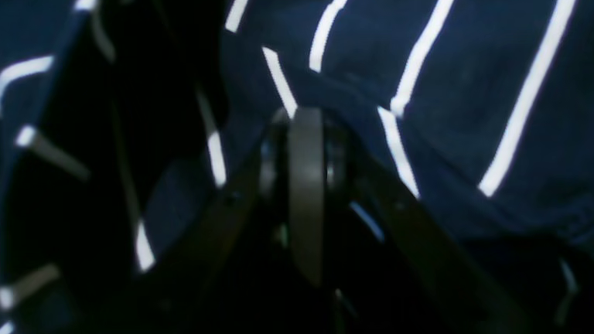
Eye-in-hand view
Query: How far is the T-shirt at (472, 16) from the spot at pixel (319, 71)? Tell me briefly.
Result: Estimated: 4.2 cm.
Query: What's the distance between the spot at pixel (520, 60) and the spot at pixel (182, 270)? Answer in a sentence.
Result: It's about 9.1 cm.
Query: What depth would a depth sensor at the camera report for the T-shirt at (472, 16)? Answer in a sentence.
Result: The camera is 10.6 cm from the T-shirt at (472, 16).
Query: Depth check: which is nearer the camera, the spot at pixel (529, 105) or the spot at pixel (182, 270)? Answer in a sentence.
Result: The nearer one is the spot at pixel (182, 270).
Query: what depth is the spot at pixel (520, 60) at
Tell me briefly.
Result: Around 10.2 cm.
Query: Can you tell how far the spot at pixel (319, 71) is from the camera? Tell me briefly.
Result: 11.7 cm, roughly.
